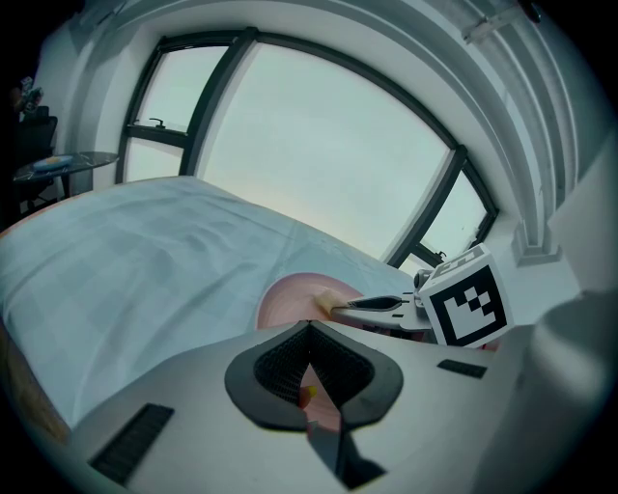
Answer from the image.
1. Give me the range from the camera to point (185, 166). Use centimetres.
~72.4 centimetres
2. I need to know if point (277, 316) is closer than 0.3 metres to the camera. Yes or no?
Yes
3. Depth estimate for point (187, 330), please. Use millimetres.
~123 millimetres
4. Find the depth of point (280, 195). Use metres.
~0.930 metres
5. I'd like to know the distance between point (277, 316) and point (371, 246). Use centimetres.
~104.9 centimetres
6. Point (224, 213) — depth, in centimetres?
~40.0 centimetres
